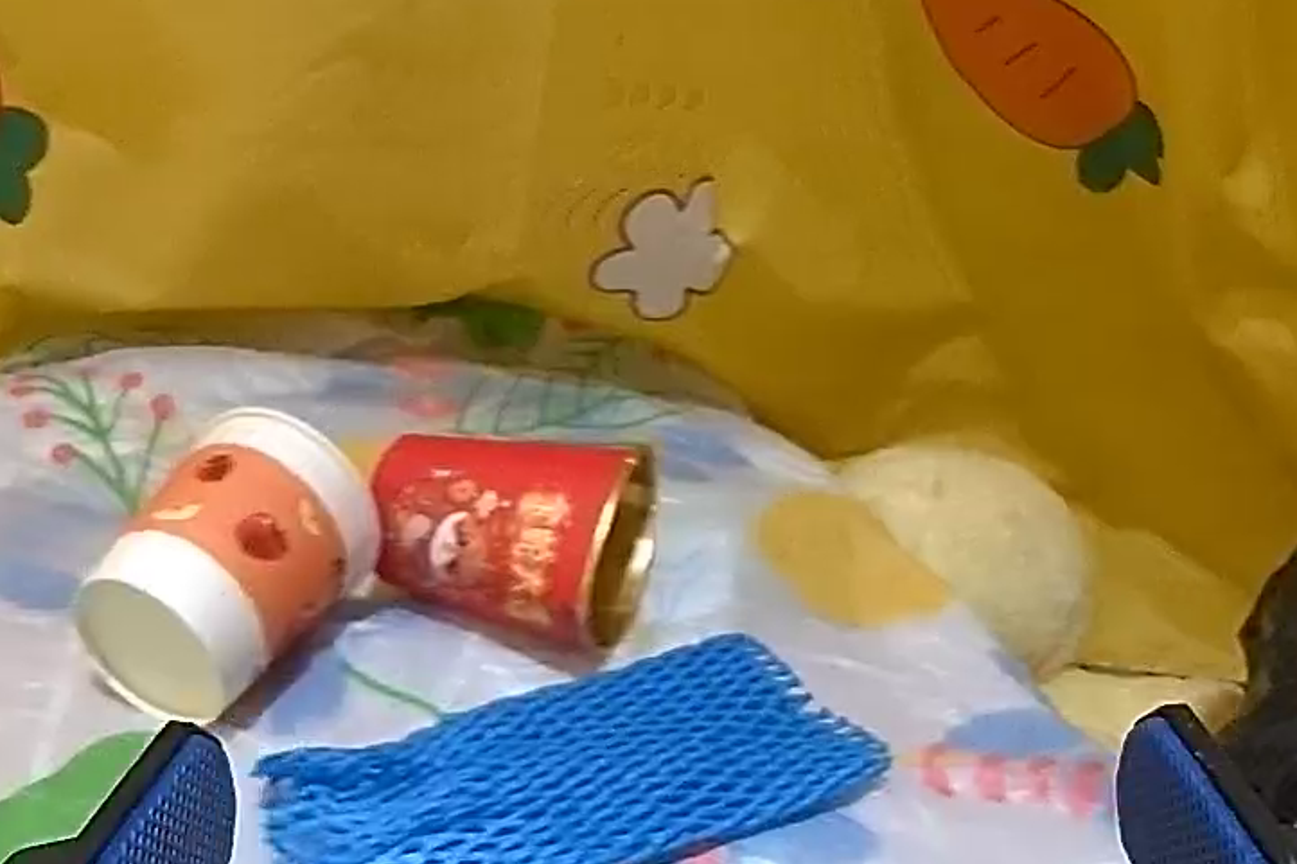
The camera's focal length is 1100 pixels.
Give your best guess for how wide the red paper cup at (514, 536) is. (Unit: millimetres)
61 millimetres
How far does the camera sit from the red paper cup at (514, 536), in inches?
12.9 inches
